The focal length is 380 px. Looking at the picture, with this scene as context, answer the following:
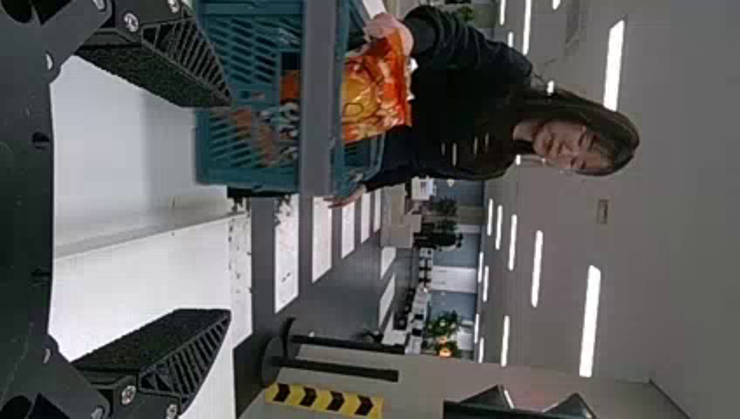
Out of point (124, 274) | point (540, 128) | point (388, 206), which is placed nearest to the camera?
point (124, 274)

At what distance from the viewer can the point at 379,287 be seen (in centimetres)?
703.9

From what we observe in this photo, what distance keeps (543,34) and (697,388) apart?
237.63 inches

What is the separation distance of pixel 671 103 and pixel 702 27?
19.88 inches

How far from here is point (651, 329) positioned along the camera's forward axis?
2.794m

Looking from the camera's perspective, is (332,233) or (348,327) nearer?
(332,233)

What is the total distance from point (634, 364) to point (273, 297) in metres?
2.900

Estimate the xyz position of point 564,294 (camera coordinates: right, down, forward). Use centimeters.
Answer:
(247.1, 110.0, 478.5)

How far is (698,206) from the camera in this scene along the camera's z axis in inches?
93.23

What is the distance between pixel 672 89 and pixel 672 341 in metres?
1.780

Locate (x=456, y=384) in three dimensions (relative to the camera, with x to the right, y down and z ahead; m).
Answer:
(0.616, 1.268, 2.692)

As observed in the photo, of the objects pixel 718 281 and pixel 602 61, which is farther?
pixel 602 61

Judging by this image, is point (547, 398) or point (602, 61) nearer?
point (547, 398)

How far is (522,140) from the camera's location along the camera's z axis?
106.4cm

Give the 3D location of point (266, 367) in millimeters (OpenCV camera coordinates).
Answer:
(-684, 1053, 2481)

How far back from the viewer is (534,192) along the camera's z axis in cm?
671.7

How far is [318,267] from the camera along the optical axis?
3.537 m

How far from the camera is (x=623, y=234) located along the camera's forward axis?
3.317 meters

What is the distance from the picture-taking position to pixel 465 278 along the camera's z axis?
14.723 m

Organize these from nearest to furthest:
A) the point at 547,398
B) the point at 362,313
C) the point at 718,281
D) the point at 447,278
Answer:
1. the point at 718,281
2. the point at 547,398
3. the point at 362,313
4. the point at 447,278

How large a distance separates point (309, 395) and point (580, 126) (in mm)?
2318

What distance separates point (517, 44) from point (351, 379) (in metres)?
8.977

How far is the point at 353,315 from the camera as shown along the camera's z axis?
198.56 inches
